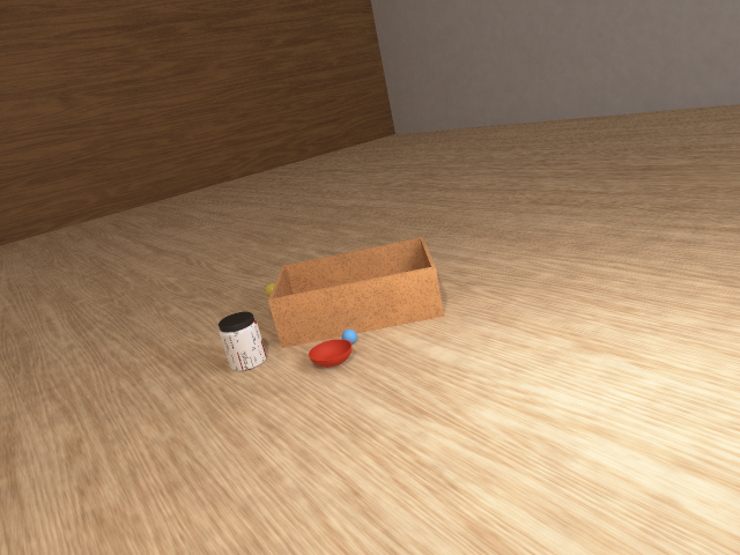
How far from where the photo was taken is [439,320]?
125.1 cm

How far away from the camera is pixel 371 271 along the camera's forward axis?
149.6 centimetres

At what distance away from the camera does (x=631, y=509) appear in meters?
0.655

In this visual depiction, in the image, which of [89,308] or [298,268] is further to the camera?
[89,308]

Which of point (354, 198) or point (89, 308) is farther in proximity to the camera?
point (354, 198)

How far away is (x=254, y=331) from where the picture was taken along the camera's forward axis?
3.949 ft

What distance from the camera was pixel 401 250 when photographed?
4.851 ft

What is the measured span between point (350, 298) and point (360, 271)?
253mm

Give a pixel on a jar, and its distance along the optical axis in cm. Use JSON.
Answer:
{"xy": [242, 341], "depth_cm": 118.6}

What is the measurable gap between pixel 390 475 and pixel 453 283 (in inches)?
28.61

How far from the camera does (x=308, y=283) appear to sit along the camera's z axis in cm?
150.4

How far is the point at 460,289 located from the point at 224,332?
0.582m

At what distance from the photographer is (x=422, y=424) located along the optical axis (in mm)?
896

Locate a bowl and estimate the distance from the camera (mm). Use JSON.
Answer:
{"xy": [331, 352], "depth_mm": 1195}

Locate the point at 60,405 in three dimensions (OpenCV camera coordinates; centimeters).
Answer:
(-68.6, 28.3, 124.1)

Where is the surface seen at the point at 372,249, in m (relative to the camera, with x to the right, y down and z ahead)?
(0.008, -0.075, 1.476)

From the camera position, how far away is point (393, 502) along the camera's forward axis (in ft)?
2.445

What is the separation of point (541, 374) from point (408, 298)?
1.235 feet

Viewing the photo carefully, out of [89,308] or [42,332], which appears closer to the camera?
[42,332]
